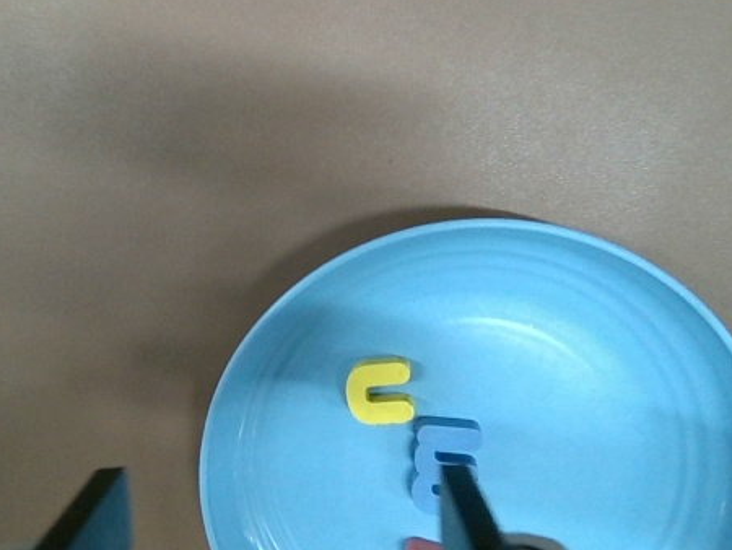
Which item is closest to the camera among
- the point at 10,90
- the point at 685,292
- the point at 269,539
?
the point at 685,292

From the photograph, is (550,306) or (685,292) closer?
(685,292)

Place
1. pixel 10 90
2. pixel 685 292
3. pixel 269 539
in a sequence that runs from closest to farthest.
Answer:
pixel 685 292 < pixel 10 90 < pixel 269 539

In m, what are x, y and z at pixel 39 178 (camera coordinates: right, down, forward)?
(-0.123, -0.037, 0.229)

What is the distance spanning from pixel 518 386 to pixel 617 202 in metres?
0.074

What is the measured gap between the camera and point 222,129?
223 mm

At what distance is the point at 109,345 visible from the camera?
242 millimetres

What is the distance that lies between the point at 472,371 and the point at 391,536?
0.244ft

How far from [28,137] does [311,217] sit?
11.1 cm

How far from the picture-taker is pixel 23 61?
0.220 meters

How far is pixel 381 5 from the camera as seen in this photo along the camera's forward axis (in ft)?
0.696

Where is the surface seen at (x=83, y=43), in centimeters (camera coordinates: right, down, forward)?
(-10.2, -8.4, 21.8)

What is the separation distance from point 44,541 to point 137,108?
0.509ft

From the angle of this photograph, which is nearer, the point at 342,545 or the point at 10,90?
the point at 10,90

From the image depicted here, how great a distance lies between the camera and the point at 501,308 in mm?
230

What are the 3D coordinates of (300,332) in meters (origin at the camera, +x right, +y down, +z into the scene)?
(-0.024, 0.021, 0.226)

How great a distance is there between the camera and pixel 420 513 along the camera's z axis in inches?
9.78

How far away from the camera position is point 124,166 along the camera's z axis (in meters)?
0.227

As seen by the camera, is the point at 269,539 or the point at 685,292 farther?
the point at 269,539

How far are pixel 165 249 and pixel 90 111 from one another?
0.189 feet

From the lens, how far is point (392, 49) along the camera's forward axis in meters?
0.215

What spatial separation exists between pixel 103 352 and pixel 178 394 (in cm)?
3.4

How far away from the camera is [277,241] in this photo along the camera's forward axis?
0.231 metres
